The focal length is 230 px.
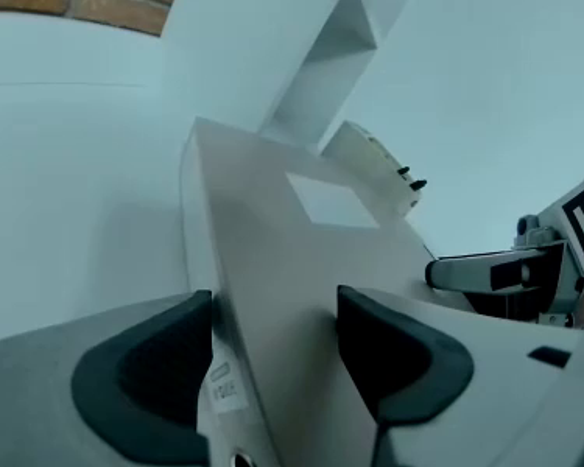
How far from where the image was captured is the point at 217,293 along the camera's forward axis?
0.319 ft

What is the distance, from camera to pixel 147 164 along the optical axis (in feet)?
0.625

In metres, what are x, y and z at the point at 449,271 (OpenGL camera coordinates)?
(0.129, -0.036, -0.183)

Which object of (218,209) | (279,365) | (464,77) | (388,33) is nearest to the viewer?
(279,365)

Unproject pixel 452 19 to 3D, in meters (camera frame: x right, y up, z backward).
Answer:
(0.472, 0.553, -0.417)

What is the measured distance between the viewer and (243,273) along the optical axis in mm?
101

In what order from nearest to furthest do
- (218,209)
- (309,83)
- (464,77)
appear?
(218,209) < (309,83) < (464,77)

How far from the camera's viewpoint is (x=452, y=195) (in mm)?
618

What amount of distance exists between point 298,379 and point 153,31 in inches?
19.23

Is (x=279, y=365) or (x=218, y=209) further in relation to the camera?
(x=218, y=209)

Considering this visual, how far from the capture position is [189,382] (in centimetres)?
7.8

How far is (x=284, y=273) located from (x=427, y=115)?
27.03 inches

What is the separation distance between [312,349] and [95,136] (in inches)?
9.92

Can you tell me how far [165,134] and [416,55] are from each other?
683 mm

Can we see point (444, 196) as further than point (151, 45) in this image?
Yes

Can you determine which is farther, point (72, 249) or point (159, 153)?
point (159, 153)

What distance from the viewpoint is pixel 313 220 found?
138mm

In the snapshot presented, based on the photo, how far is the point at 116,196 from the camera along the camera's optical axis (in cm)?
15.3

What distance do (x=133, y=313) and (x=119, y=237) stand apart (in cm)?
9.9

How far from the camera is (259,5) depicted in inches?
6.69

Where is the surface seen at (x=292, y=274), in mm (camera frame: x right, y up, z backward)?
(0, -19, -111)

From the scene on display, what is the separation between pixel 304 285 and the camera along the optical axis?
4.39 inches

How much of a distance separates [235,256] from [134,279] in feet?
0.259
